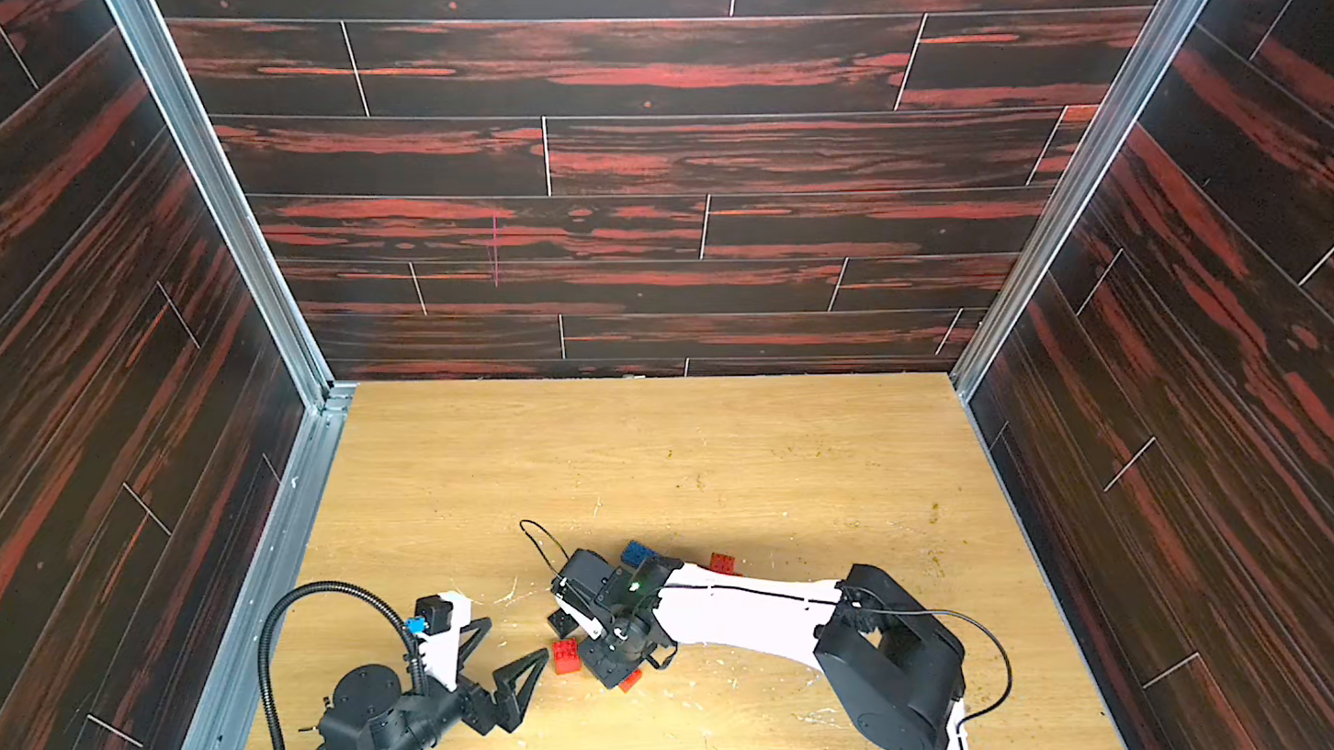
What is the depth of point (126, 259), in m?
0.776
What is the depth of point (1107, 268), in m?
0.898
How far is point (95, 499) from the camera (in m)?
0.731
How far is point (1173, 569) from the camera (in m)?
0.794
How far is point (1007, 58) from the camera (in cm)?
82.0
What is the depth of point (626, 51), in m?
0.801
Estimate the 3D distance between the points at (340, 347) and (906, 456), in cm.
100.1
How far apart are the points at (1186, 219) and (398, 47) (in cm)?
94.1
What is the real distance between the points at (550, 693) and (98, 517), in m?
0.560
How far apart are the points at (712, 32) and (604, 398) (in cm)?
60.2
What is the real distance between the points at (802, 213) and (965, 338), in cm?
43.7
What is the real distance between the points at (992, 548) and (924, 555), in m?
0.108
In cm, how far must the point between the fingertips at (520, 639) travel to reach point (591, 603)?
10.3
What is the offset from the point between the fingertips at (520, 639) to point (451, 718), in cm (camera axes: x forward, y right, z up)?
-9.1, -5.7, -5.4
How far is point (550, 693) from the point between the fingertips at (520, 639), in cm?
15.9
